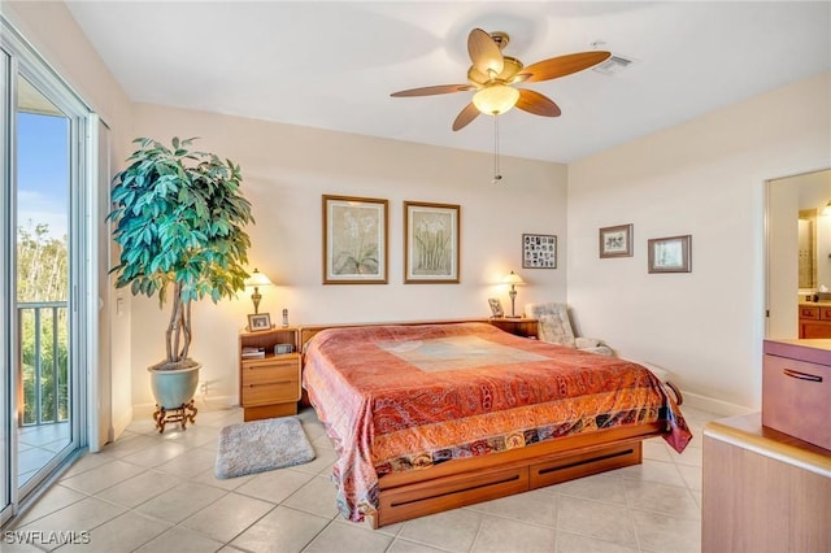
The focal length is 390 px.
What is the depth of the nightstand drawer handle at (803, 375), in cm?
91.6
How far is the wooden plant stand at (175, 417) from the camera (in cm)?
318.4
